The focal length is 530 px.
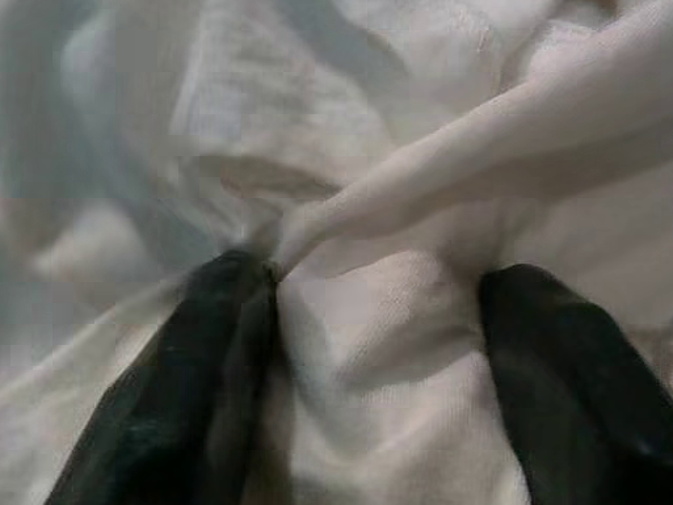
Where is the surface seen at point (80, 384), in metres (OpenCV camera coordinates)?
(-0.042, 0.022, 0.087)

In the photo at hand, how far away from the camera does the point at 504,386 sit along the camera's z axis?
83mm

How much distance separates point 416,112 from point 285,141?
2.3 centimetres

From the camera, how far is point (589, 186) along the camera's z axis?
0.10m

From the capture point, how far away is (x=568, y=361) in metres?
0.07

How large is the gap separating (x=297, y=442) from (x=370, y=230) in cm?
3.6

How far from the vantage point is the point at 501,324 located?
0.09 m

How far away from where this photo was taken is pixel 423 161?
8.4cm

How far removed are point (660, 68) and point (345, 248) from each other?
53 millimetres

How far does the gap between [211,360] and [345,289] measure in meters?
0.03

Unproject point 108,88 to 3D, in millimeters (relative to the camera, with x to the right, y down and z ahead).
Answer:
(-37, -26, 85)

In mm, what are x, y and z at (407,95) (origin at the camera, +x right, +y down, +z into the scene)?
(12, -26, 90)

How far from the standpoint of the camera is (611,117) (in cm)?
8.3

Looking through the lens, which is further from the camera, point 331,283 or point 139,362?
point 331,283

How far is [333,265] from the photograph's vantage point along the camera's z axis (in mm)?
91

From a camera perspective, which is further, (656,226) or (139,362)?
(656,226)

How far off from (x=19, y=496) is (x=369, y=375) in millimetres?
54

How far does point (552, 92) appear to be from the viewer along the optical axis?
0.08 m

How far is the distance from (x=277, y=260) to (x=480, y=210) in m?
0.04

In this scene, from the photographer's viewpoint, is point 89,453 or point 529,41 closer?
point 89,453

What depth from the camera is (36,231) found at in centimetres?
9.2
